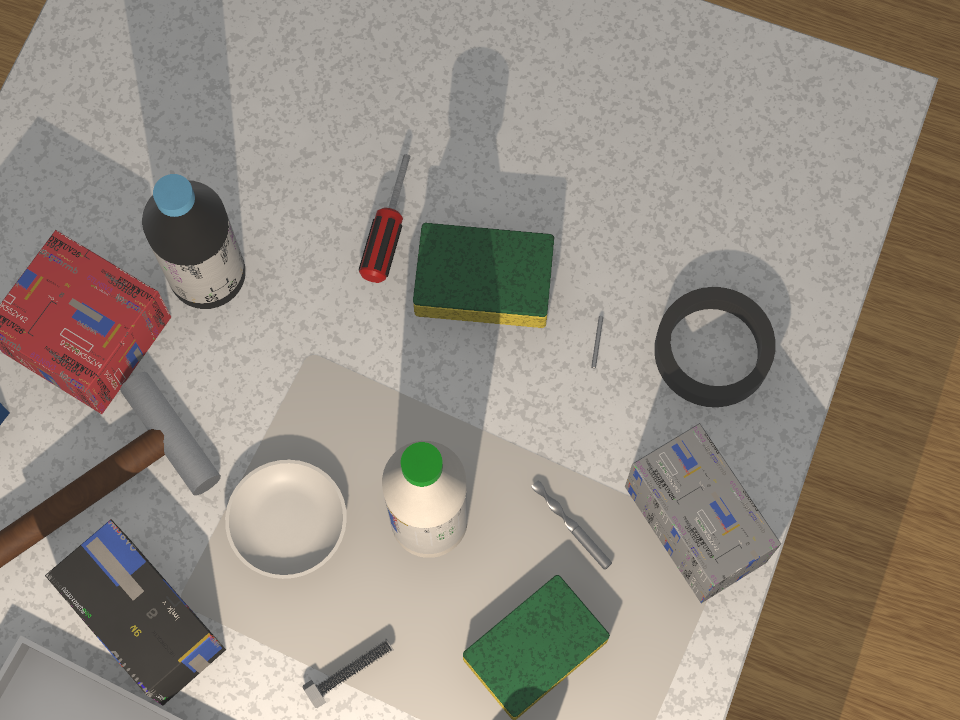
How far away does the screwdriver at (384, 235) sit from the point where this was shot, in cm? No need to be exact. Write numbers in words. Answer: one hundred forty-seven centimetres
Find the real distance, not the image one, between the screwdriver at (384, 235) and the box at (701, 513). I need it in cm. No need to be exact. Write numbers in words. Answer: thirty-six centimetres
Guess how far the box at (701, 513) is from the lens. I need it in cm. No need to be exact. Write numbers in words. Answer: one hundred thirty-four centimetres
Range to the point at (422, 320), in cm? No need to be exact. Write numbers in words. Answer: one hundred forty-seven centimetres
Where along the depth axis is the point at (746, 384), counting from the camera, in cm? No need to be exact. Write numbers in words. Answer: one hundred forty-three centimetres
How much farther than the point at (506, 532) is the point at (792, 546) from the camera, in cm? No need to be exact. Write numbers in words. Answer: seventy-two centimetres
